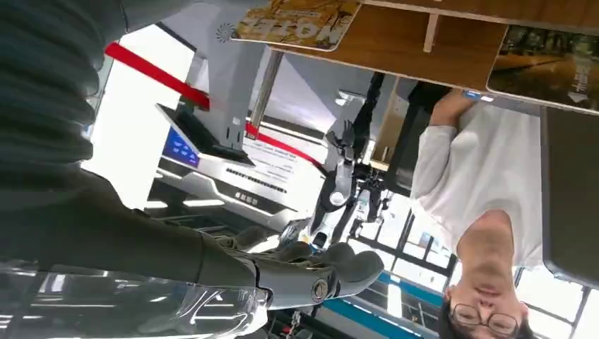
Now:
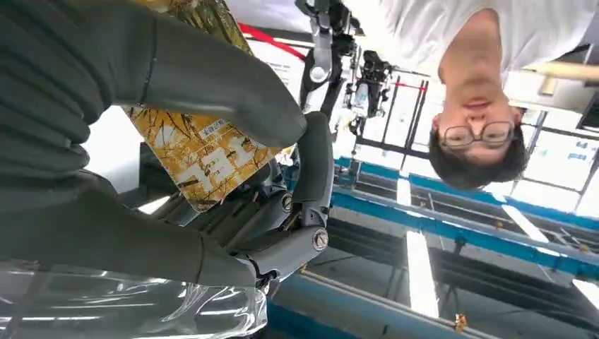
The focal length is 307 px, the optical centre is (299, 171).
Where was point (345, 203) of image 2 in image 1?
[331, 305]
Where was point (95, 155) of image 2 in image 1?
hidden
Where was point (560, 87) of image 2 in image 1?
hidden
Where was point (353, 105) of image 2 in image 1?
[354, 207]
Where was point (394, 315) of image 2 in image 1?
out of view
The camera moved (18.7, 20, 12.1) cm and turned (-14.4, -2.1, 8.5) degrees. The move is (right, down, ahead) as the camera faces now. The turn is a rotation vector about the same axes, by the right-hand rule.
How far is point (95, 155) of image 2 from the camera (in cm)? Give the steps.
Match in image 1: hidden, so can't triangulate
Depth: about 302.8 cm
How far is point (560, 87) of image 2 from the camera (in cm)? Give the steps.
Match in image 1: hidden, so can't triangulate
Depth: about 234.9 cm
